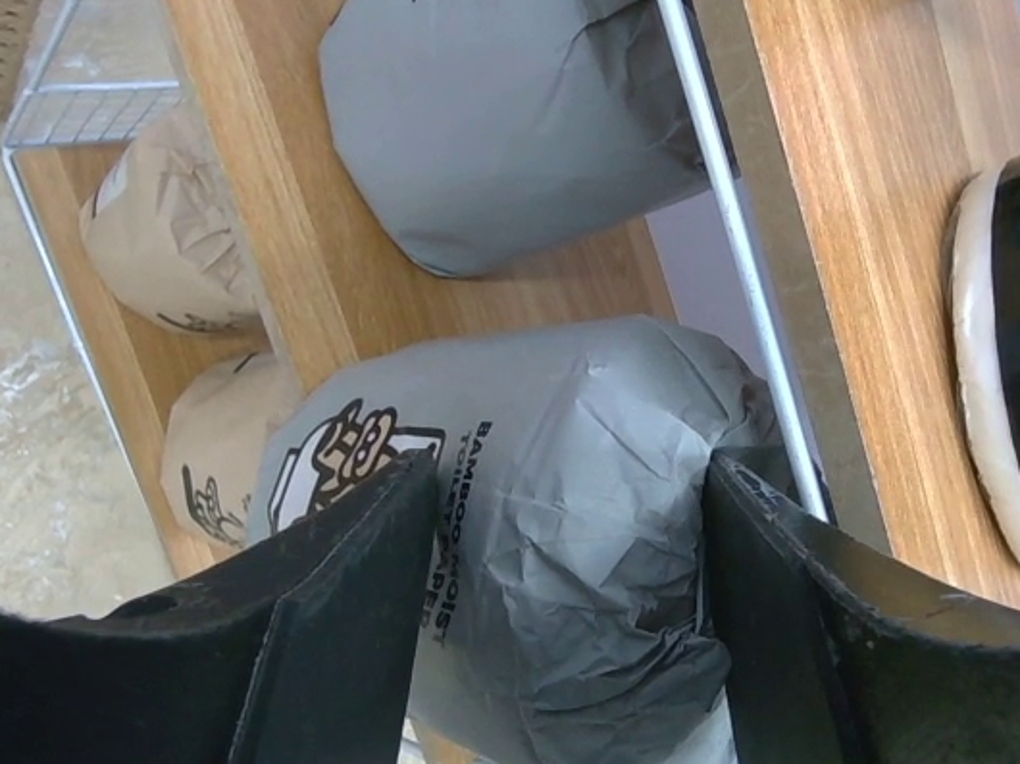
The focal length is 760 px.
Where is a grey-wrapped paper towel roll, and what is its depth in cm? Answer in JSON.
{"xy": [570, 662], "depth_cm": 12.3}
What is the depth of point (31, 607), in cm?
37.6
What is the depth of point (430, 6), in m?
0.201
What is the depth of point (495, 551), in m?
0.129
